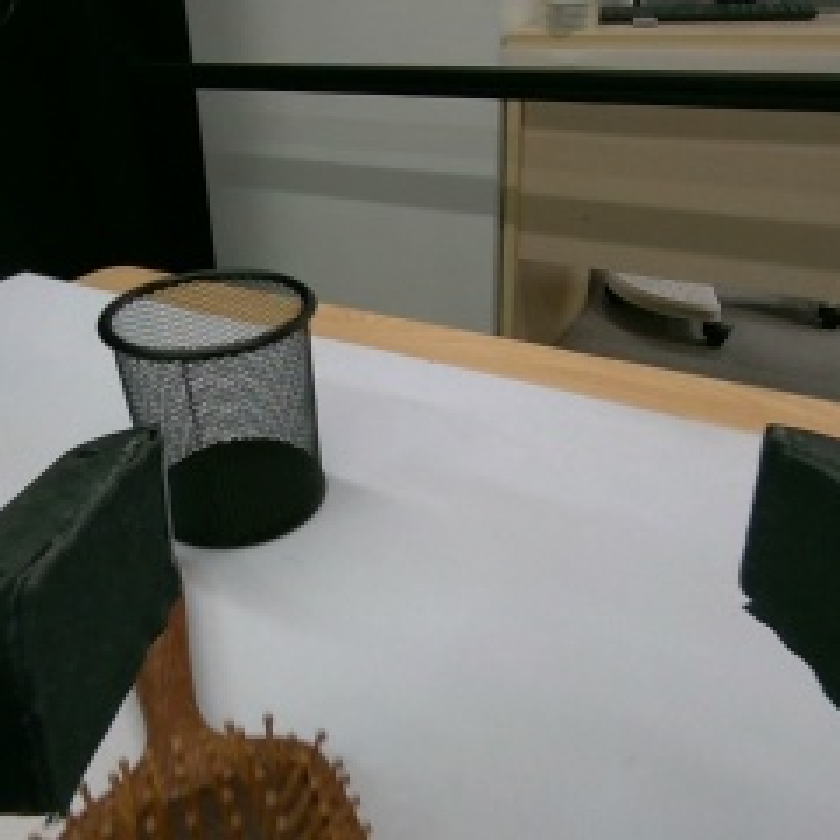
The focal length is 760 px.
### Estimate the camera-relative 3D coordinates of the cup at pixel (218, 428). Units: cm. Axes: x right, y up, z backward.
(-6.8, -0.3, -30.4)

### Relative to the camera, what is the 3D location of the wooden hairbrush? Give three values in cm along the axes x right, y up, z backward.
(-3.5, -9.7, -21.1)

